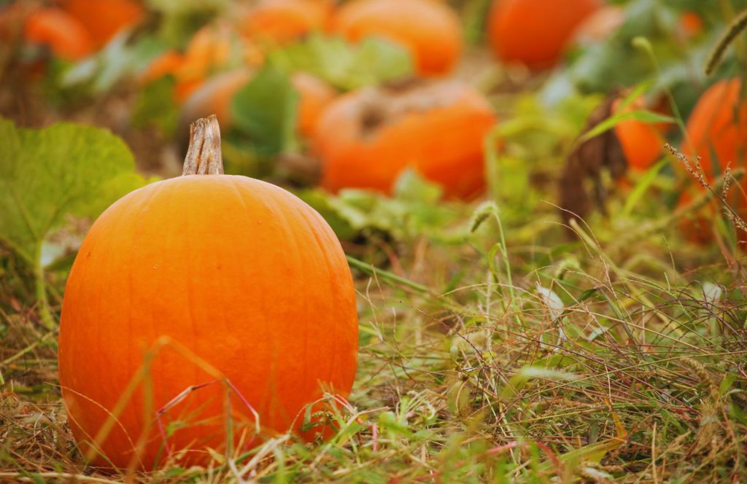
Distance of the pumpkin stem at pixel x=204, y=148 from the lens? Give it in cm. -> 124.8 centimetres
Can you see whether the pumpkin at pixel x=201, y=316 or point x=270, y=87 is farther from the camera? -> point x=270, y=87
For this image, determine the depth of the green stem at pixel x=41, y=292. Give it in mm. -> 1399 millimetres
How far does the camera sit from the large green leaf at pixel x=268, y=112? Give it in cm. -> 205.7 centimetres
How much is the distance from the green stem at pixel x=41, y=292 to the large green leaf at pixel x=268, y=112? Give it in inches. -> 28.9 inches
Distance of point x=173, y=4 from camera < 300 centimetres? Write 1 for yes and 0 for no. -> 1
